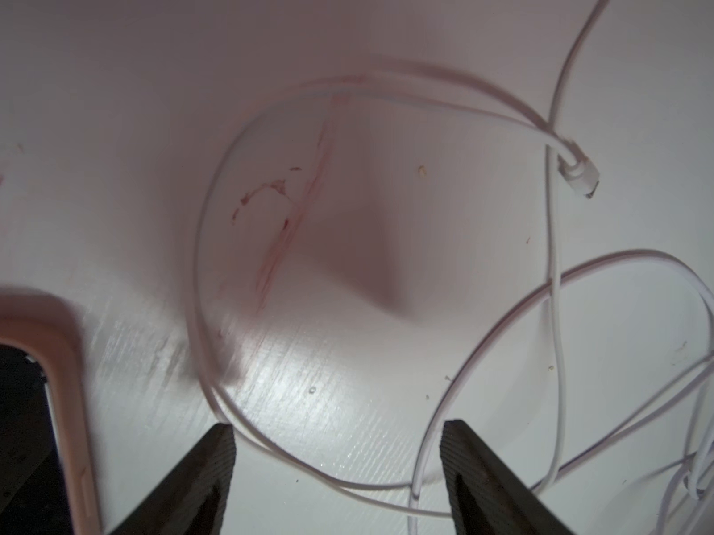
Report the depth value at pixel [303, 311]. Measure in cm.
It's 11.2 cm away.
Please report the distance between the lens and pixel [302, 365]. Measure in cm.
I'd say 11.7 cm.
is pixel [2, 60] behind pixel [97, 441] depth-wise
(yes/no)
no
